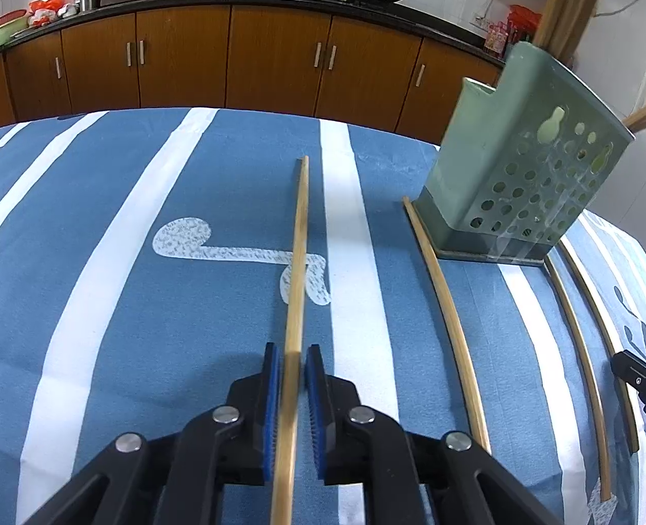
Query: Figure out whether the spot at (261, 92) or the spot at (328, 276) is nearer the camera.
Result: It's the spot at (328, 276).
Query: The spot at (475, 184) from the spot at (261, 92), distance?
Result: About 1215 millimetres.
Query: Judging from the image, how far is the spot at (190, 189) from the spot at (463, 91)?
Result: My estimate is 184 millimetres.
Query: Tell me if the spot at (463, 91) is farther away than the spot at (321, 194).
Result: no
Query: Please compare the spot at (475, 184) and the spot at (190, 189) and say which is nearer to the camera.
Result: The closer one is the spot at (475, 184).
